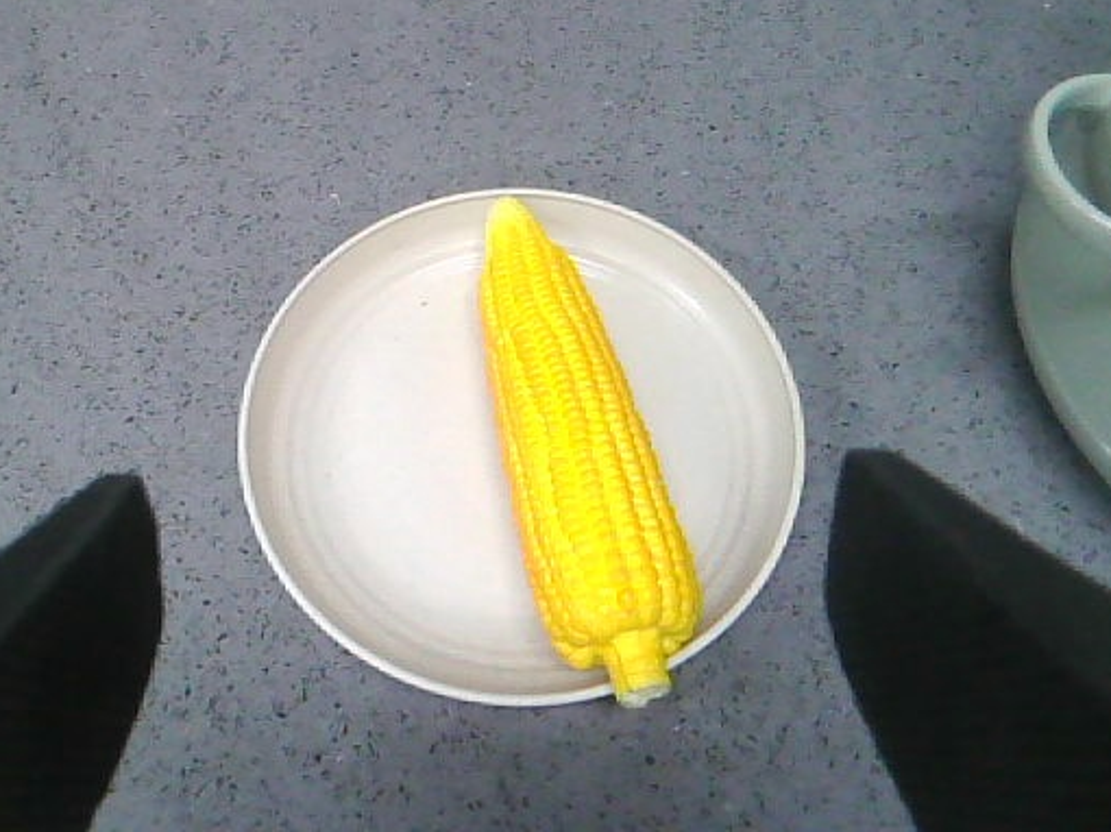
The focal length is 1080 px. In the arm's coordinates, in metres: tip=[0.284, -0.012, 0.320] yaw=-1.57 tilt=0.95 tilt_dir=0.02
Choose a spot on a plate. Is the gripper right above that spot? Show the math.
Plate: pixel (373, 478)
Spot straight below the gripper: (494, 810)
Offset right in the image: about -0.042 m
Offset up in the image: about 0.103 m
Image right, in the arm's axes = (cos(yaw), sin(yaw)) = (cos(-1.57), sin(-1.57)) = (0.001, -1.000)
Image up, in the arm's axes = (-sin(yaw), cos(yaw)) = (1.000, 0.001)
Move = offset right * image right + offset up * image up = -0.042 * (0.001, -1.000) + 0.103 * (1.000, 0.001) = (0.103, 0.042) m
Target = tip + move = (0.284, -0.012) + (0.103, 0.042) = (0.387, 0.030) m
Distance to move = sqrt(0.103^2 + 0.042^2) = 0.111 m
Lined up (within 0.02 m)? 0.111 >= 0.02, so no
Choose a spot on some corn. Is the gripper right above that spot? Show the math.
Corn: pixel (611, 569)
Spot straight below the gripper: (494, 810)
Offset right in the image: about 0.035 m
Offset up in the image: about 0.056 m
Image right, in the arm's axes = (cos(yaw), sin(yaw)) = (cos(-1.57), sin(-1.57)) = (0.001, -1.000)
Image up, in the arm's axes = (-sin(yaw), cos(yaw)) = (1.000, 0.001)
Move = offset right * image right + offset up * image up = 0.035 * (0.001, -1.000) + 0.056 * (1.000, 0.001) = (0.056, -0.035) m
Target = tip + move = (0.284, -0.012) + (0.056, -0.035) = (0.340, -0.047) m
Distance to move = sqrt(0.056^2 + (-0.035)^2) = 0.066 m
Lined up (within 0.02 m)? 0.066 >= 0.02, so no
